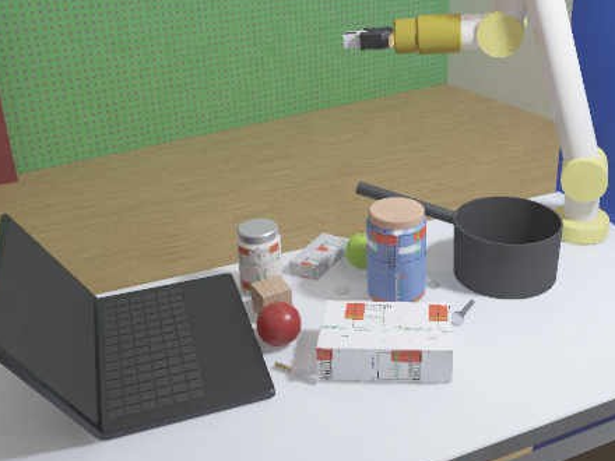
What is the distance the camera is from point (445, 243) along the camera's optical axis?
125.1 cm

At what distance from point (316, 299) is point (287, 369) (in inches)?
6.86

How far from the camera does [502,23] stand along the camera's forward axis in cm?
114.7

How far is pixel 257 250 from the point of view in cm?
109.7

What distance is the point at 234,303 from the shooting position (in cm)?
110.5

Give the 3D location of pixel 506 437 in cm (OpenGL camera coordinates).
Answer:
(23.1, -23.9, -84.3)

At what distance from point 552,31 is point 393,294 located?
0.483 metres

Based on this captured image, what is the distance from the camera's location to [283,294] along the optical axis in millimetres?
1069

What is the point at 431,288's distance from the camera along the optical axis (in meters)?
1.127

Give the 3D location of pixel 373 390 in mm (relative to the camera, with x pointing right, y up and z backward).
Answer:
(85, -200, -931)

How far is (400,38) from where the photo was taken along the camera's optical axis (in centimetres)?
120.3

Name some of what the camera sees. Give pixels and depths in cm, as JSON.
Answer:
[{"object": "box", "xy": [386, 341], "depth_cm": 93.4}, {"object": "cube", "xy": [270, 292], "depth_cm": 106.4}, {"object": "jar", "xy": [396, 250], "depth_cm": 104.0}, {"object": "laptop", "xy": [118, 342], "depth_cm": 103.9}]

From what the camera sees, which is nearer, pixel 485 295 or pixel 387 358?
pixel 387 358

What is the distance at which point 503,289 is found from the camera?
1080 millimetres

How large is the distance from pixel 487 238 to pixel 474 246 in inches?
6.14

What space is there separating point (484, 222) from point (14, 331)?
721mm
